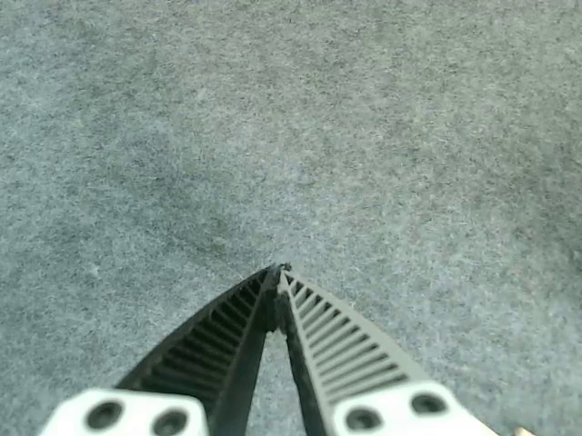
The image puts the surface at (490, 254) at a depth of 208 mm.
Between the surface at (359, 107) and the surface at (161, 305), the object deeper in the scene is the surface at (359, 107).
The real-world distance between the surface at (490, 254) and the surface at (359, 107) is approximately 105 mm.
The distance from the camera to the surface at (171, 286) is 191 mm.
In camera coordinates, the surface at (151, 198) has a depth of 207 mm.
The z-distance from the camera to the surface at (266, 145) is 222 mm.
